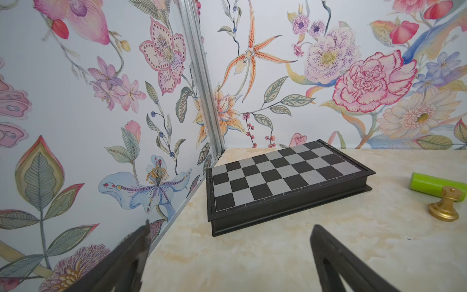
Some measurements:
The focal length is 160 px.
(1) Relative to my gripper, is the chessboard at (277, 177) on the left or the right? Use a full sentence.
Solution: In this image, the chessboard at (277, 177) sits on the gripper's right.
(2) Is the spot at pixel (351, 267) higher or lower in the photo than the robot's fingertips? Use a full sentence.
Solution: In the photo, the spot at pixel (351, 267) appears lower than the robot's fingertips.
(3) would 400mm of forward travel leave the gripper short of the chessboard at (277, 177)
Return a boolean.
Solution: false
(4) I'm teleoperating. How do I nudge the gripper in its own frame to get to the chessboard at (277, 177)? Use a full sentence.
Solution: In the end effector's frame, the offset from the fingertips to the chessboard at (277, 177) is 98mm to the right, 128mm down and 213mm forward.
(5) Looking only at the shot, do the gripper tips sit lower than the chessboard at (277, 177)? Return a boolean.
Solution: True.
